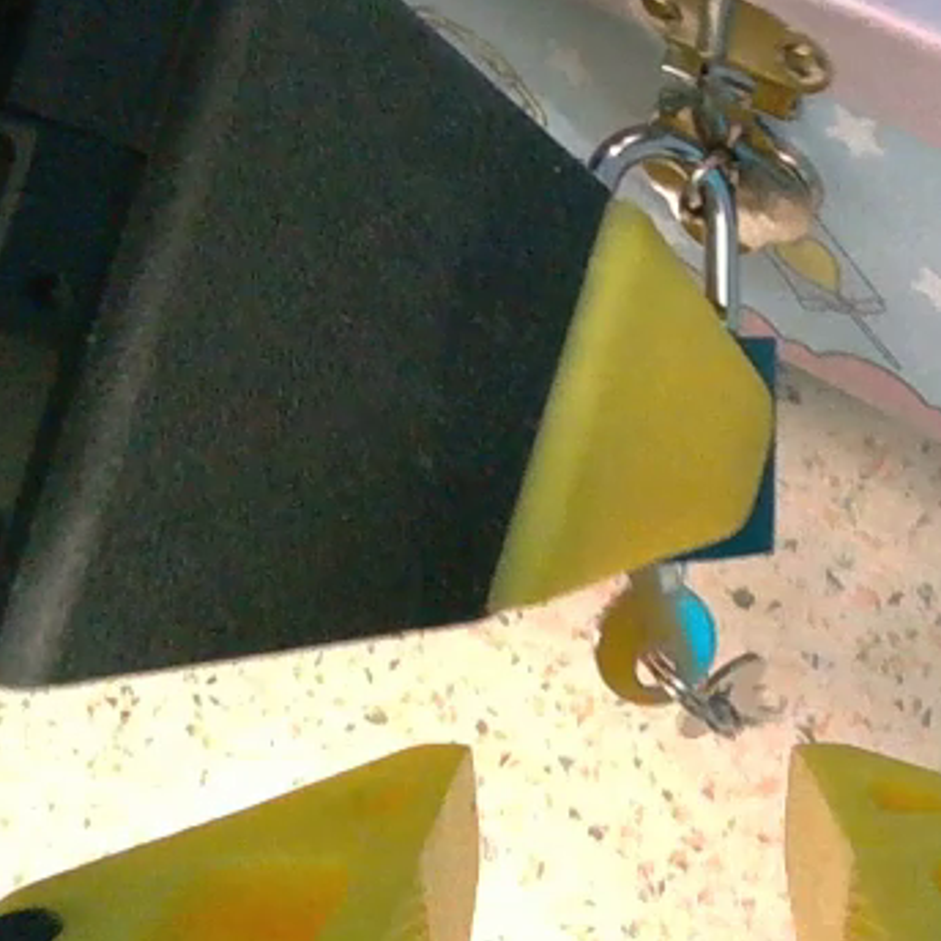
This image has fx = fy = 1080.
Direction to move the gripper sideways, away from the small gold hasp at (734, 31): left.
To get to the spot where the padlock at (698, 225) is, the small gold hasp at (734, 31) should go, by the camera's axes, 0.1 inches left, 0.6 inches down and 0.9 inches forward.
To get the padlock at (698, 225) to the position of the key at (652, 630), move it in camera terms 0.2 inches left, 1.8 inches down and 0.3 inches back.
